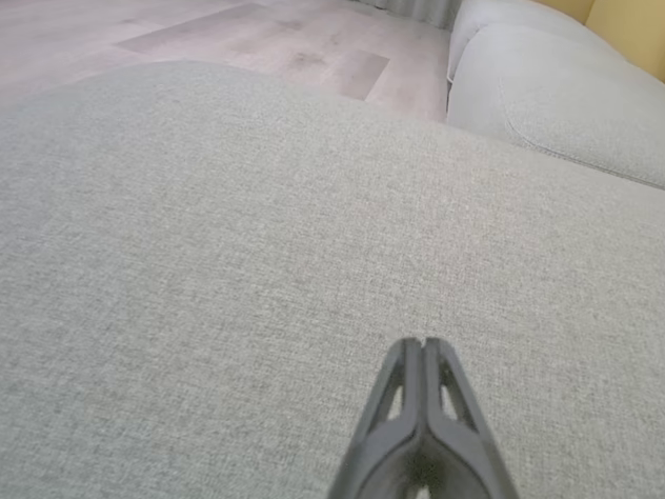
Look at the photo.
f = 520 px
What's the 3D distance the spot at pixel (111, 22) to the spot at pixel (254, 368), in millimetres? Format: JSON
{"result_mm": 1956}
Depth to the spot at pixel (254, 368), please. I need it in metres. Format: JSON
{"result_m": 0.180}
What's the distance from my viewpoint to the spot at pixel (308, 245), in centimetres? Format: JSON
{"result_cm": 24.0}
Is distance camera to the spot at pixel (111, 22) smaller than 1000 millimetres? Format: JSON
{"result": false}
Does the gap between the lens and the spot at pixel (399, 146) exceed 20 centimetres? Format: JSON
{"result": true}
